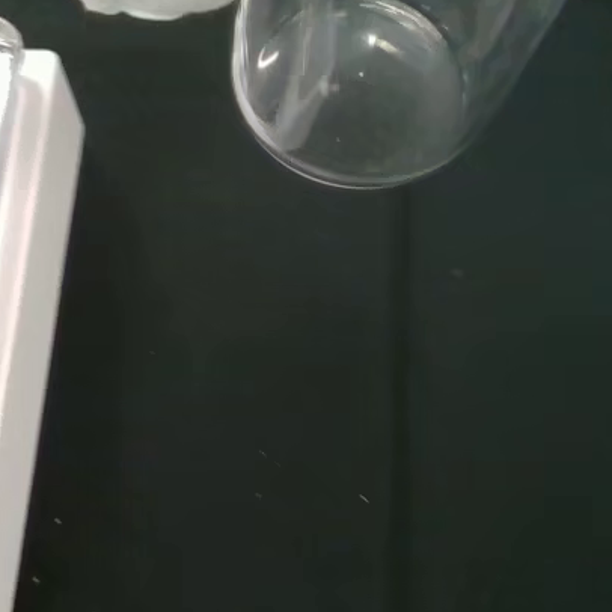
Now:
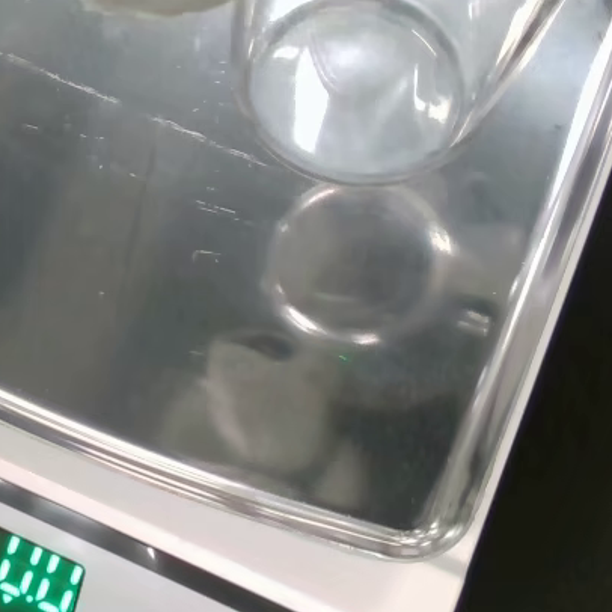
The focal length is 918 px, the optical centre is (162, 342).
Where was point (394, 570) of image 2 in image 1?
out of view
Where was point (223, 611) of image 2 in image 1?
out of view
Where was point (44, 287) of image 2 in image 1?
out of view
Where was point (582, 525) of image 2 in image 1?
[114, 414]
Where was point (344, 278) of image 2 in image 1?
out of view
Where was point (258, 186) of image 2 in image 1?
out of view
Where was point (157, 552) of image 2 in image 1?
out of view
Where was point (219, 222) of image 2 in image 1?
out of view
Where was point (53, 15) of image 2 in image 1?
out of view
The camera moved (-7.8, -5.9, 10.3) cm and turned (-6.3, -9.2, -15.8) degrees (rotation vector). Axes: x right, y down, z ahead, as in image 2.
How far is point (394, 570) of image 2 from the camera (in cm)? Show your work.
Same point in image 1: out of view, so can't triangulate
Depth ≈ 20.5 cm
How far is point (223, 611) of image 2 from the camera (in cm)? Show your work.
Same point in image 1: out of view, so can't triangulate
Depth ≈ 21.6 cm
